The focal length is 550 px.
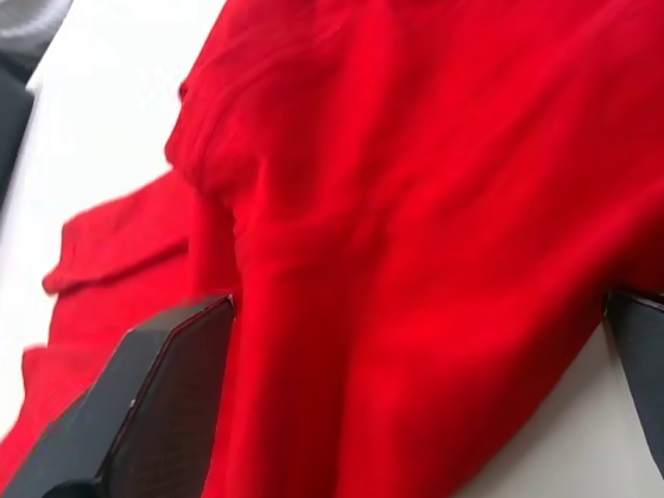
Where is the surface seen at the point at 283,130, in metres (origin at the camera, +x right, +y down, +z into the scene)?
(-0.012, -0.030, 0.140)

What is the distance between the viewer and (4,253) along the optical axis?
368mm

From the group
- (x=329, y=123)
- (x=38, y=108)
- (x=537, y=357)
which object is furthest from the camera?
(x=38, y=108)

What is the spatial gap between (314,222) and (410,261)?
0.080 feet

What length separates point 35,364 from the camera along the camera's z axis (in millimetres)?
221

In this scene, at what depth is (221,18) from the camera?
0.608ft

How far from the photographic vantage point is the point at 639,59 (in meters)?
0.093

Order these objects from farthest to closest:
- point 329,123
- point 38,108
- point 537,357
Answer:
point 38,108, point 329,123, point 537,357

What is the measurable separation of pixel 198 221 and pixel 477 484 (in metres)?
0.098

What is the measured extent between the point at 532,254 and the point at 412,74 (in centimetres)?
6.2

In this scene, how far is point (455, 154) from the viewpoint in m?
0.114

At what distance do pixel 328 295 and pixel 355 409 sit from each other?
24mm

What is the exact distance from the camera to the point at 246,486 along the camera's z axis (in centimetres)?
10.0

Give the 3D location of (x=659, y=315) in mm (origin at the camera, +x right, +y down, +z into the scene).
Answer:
(47, 10, 76)

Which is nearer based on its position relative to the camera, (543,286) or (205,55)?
(543,286)

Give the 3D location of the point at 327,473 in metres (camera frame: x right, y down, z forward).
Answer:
(-0.001, 0.042, 0.102)

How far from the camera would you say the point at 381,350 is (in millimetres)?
107

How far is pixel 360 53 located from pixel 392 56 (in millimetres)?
11

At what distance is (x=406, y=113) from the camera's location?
129 mm

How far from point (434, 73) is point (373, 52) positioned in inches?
0.77

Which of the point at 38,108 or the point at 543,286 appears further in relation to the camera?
the point at 38,108

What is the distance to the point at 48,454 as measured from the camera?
2.34 inches
